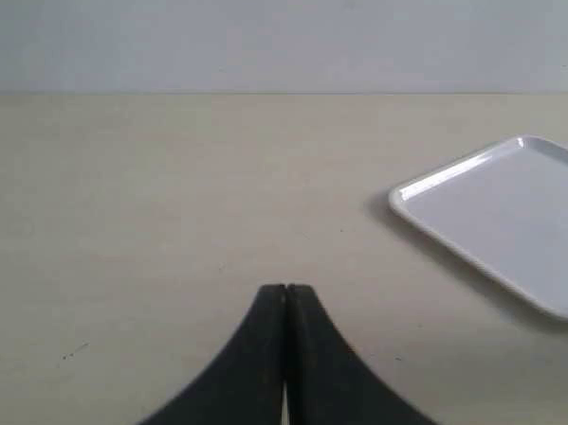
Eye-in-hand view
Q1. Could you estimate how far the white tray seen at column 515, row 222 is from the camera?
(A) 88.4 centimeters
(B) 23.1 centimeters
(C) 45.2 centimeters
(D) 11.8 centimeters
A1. (C)

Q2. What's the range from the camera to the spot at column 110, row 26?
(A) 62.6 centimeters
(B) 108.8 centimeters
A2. (A)

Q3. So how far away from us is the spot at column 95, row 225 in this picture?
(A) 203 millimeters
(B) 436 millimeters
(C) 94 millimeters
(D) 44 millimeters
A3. (B)

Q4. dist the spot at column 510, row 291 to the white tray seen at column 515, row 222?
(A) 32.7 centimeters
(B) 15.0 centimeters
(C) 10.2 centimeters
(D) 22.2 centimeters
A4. (C)

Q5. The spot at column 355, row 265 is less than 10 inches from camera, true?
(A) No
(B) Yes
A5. (A)

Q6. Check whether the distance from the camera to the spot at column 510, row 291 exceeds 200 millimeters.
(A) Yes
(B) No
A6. (A)

